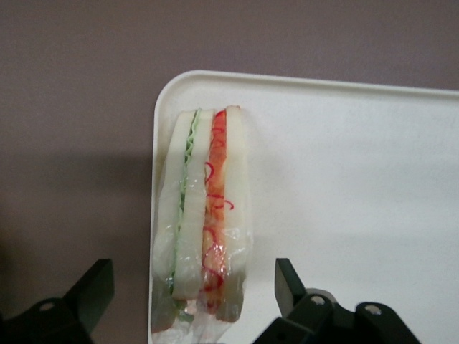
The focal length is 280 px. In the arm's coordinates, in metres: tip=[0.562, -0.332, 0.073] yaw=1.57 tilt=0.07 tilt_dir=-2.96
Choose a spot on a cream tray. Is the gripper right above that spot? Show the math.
Cream tray: at (345, 180)
Spot straight below the gripper: (210, 264)
Gap right in the picture ≈ 0.104 m
Gap up in the picture ≈ 0.042 m
Picture right, in the arm's axes = (cos(yaw), sin(yaw)) = (cos(1.57), sin(1.57)) = (0.001, 1.000)
Picture up, in the arm's axes = (-sin(yaw), cos(yaw)) = (-1.000, 0.001)
Move = gap right × picture right + gap up × picture up = 0.104 × (0.001, 1.000) + 0.042 × (-1.000, 0.001) = (-0.042, 0.104) m
New position = tip + move = (0.562, -0.332) + (-0.042, 0.104) = (0.520, -0.228) m
Length of the move = √((-0.042)² + 0.104²) = 0.112 m
Lined up (within 0.02 m)? 0.112 ≥ 0.02, so no
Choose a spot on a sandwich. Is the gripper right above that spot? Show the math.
Sandwich: at (204, 216)
Spot straight below the gripper: (210, 264)
Gap right in the picture ≈ -0.003 m
Gap up in the picture ≈ 0.031 m
Picture right, in the arm's axes = (cos(yaw), sin(yaw)) = (cos(1.57), sin(1.57)) = (0.001, 1.000)
Picture up, in the arm's axes = (-sin(yaw), cos(yaw)) = (-1.000, 0.001)
Move = gap right × picture right + gap up × picture up = -0.003 × (0.001, 1.000) + 0.031 × (-1.000, 0.001) = (-0.031, -0.003) m
New position = tip + move = (0.562, -0.332) + (-0.031, -0.003) = (0.531, -0.335) m
Length of the move = √((-0.031)² + (-0.003)²) = 0.031 m
Lined up (within 0.02 m)? 0.031 ≥ 0.02, so no
